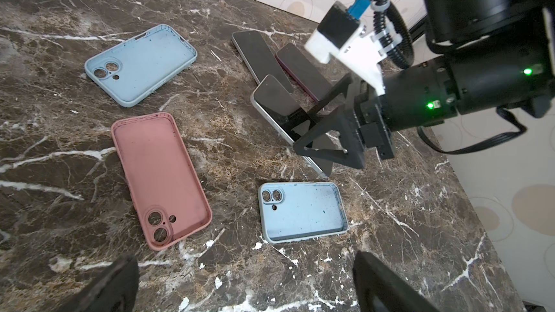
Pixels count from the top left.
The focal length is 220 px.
Input: If someone slid the pink case located at [160, 177] over to the grey phone located at [257, 51], would it travel up or down in the frame?
Output: up
Input: Does the pink case located at [160, 177] need to move down or up in the image so that it reaches the red-edged phone located at [301, 67]?
Output: up
Input: In this image, should the gripper shift left or right to narrow the gap between itself and the red-edged phone located at [301, 67]?
Output: right
